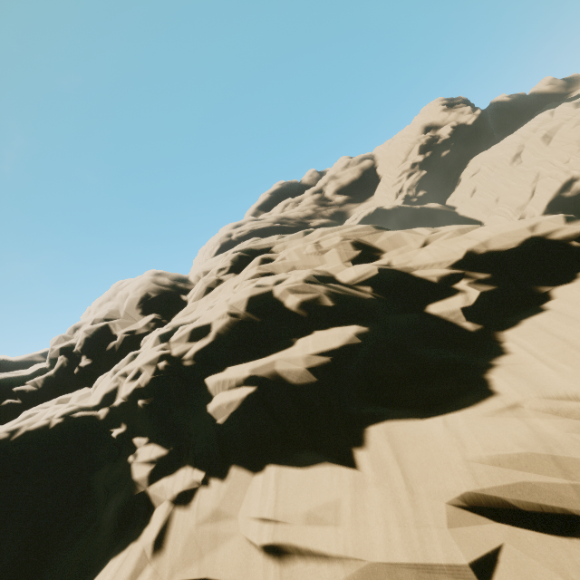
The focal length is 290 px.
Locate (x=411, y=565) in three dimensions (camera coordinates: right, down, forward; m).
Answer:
(2.04, 4.60, 4.85)

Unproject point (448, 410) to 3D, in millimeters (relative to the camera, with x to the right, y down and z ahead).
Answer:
(3789, 2877, 6949)

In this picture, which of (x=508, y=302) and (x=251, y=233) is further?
(x=251, y=233)

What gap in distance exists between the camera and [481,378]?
24.1 ft

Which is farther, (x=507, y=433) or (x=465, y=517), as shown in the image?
(x=507, y=433)

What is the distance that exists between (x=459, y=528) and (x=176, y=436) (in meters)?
9.01

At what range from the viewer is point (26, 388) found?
55.6 feet

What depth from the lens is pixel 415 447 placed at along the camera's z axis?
6312 mm

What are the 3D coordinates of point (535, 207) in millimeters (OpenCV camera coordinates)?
(36798, -12447, 43531)

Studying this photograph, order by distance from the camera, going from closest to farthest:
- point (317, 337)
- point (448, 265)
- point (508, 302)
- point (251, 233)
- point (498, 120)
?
1. point (317, 337)
2. point (508, 302)
3. point (448, 265)
4. point (251, 233)
5. point (498, 120)

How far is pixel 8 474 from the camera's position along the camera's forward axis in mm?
10414

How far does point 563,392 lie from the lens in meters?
5.90

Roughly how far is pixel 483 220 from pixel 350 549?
58822mm

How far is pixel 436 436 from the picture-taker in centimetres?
623

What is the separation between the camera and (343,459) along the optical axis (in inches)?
283

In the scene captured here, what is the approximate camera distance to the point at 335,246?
1512 cm

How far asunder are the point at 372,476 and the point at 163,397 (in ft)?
25.9

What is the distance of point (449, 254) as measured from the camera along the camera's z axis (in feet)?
36.8

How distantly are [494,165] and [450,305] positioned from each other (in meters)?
57.9

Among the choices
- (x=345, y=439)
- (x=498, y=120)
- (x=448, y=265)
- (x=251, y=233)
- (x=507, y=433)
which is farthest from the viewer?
(x=498, y=120)

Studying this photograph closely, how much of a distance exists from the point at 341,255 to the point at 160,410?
1027 cm

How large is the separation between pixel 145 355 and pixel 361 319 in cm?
906

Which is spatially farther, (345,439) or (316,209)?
(316,209)
